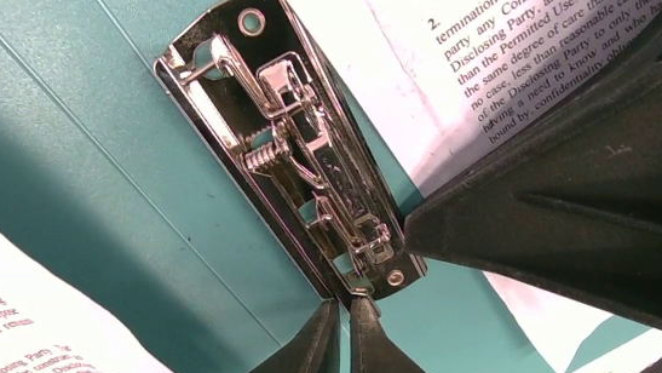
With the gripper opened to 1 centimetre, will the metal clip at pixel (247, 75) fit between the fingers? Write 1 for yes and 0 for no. 0
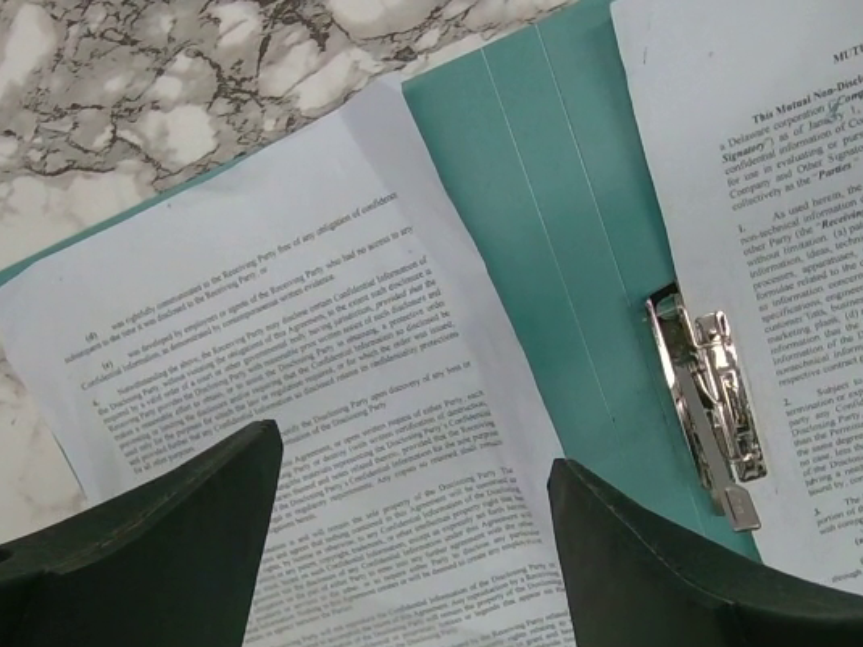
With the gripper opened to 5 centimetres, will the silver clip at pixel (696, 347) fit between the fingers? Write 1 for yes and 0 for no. 1
